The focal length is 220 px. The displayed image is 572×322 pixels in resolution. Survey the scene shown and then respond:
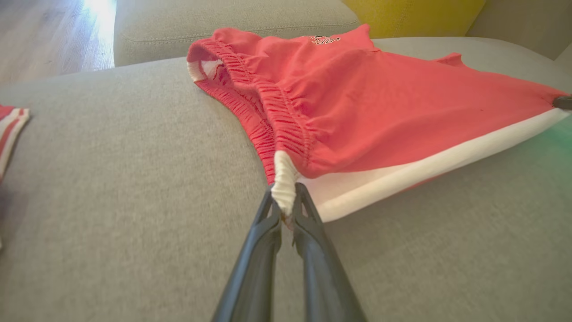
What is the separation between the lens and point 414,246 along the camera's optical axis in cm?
13.1

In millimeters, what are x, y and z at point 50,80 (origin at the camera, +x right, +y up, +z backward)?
(-251, 96, -218)

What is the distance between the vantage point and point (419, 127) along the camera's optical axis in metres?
0.17

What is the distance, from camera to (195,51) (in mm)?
186

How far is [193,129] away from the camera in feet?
0.57

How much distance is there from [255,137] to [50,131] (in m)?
0.17

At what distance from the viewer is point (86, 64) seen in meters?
0.89

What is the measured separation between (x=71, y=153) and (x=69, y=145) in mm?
10

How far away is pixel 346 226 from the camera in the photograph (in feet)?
0.44

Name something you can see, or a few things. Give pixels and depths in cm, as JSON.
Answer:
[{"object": "elastic waistband", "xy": [250, 89], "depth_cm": 15.9}, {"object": "yellow cushion", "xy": [416, 15], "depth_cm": 49.2}]

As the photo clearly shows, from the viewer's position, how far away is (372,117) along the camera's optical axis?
0.581 feet

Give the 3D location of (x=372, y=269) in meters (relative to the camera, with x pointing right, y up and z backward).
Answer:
(0.048, -0.055, -0.121)

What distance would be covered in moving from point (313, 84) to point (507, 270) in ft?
0.59

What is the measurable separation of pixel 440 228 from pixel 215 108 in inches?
7.59

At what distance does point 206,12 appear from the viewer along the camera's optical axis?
0.41m

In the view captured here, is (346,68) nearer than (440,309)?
No

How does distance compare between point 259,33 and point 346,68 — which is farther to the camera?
point 259,33

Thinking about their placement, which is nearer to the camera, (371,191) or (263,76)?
(371,191)
